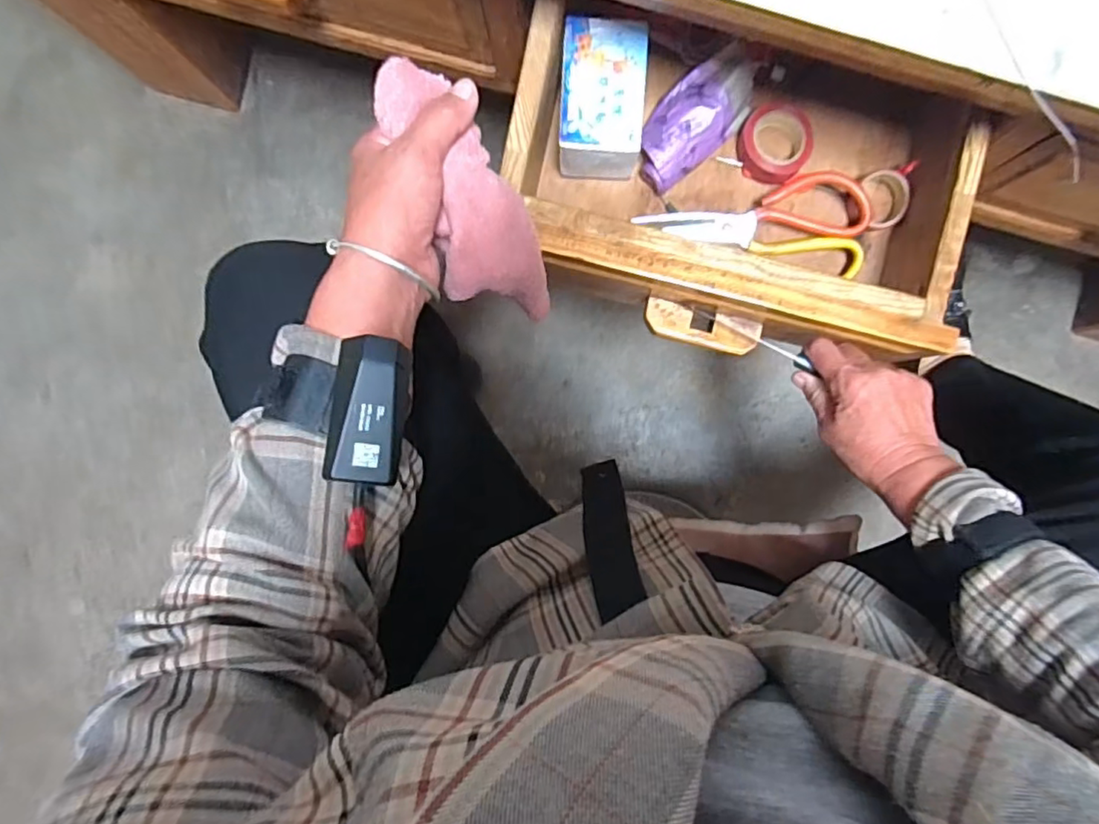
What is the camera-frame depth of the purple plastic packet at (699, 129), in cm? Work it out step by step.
Edges: (753, 61), (642, 173)
True size parallel to the image plane ≈ 13.9 cm
Apparent size = √((753 - 642)² + (173 - 61)²) = 158 px
Focal length ≈ 590 px
Depth = focal length × true size / apparent size = 590 × 13.9 / 158 = 51.9 cm
